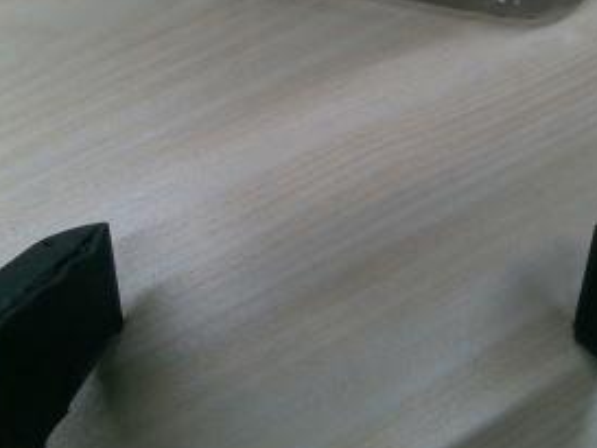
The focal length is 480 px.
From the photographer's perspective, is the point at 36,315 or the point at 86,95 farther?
the point at 86,95

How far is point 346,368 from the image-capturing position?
0.099 m

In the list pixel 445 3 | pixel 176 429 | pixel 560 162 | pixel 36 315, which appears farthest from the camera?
pixel 445 3

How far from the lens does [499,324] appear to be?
103 millimetres

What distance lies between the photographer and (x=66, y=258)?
7.4 centimetres

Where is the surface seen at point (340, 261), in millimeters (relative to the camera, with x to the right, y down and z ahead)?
(9, 8, 109)

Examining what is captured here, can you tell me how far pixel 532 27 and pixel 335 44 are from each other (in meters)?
0.058

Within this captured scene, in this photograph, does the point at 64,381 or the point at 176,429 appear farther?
the point at 176,429

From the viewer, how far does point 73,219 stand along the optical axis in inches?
4.52

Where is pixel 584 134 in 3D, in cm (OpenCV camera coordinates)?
(7.4, -2.3, 12.1)

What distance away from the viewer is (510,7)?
0.449 ft

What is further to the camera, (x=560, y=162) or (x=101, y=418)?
(x=560, y=162)

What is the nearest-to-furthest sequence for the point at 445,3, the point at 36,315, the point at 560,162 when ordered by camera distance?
the point at 36,315 → the point at 560,162 → the point at 445,3

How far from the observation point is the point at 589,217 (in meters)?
0.112

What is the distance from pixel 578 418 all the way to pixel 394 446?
0.038 metres

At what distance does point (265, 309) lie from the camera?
4.12 inches

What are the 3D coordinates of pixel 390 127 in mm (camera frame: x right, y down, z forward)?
(24, -25, 123)

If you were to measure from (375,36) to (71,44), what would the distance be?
8.8cm

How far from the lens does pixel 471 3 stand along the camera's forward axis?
138 mm

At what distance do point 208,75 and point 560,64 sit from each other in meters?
0.098

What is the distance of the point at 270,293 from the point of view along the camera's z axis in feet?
0.348

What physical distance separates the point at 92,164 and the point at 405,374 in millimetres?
90

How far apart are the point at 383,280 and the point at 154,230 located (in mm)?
55
